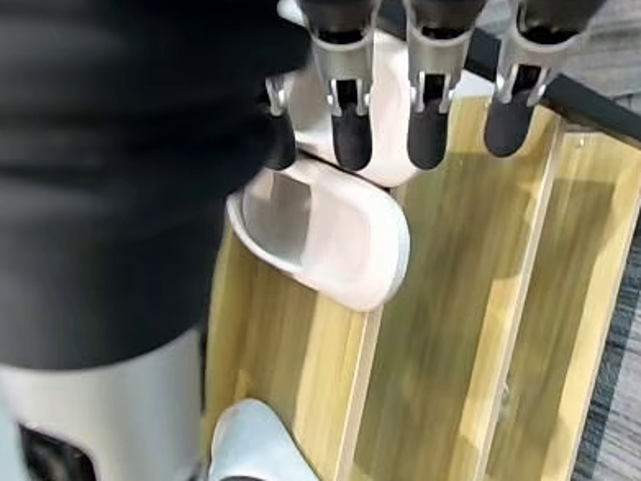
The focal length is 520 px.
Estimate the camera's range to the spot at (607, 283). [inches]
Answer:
22.9 in.
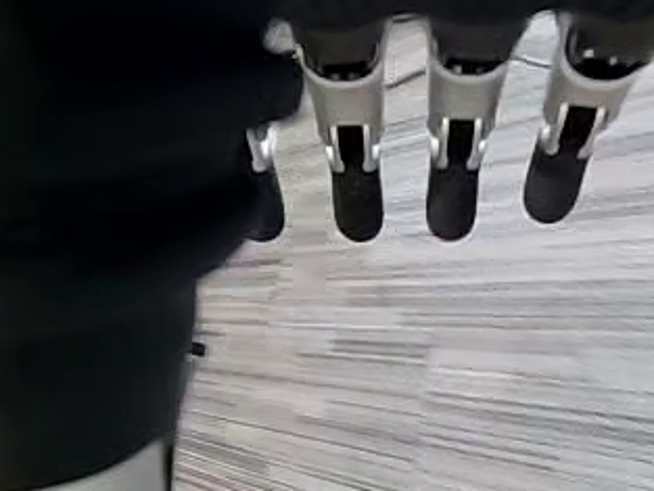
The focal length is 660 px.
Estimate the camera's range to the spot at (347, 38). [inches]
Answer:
4.7 in.
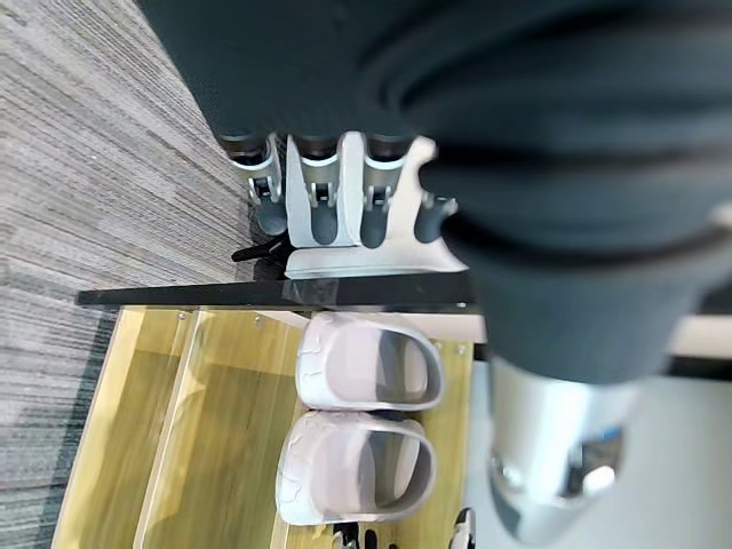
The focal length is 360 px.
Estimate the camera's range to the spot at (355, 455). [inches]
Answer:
12.4 in.
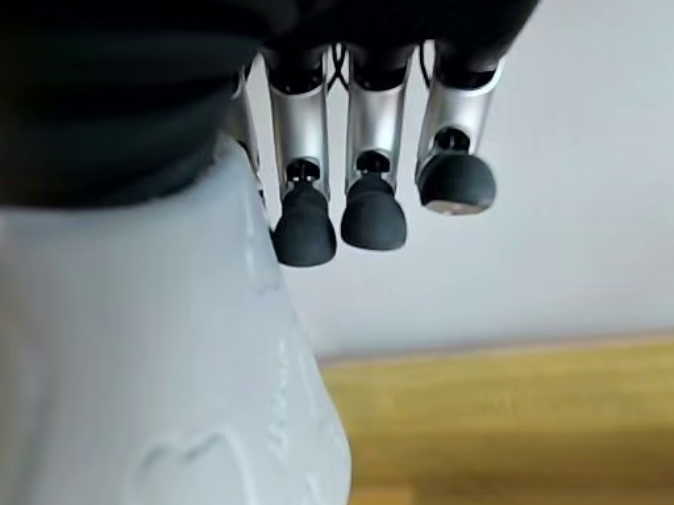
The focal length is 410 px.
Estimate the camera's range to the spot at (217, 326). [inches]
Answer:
2.3 in.
